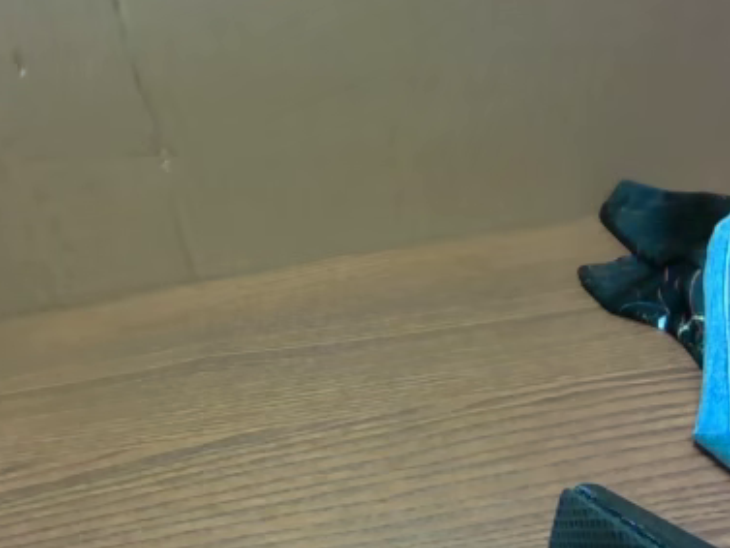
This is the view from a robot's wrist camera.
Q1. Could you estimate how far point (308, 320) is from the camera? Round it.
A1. 0.53 m

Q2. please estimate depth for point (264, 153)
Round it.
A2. 0.59 m

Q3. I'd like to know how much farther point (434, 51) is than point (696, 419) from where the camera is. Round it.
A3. 0.19 m

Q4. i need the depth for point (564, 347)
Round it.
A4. 0.46 m

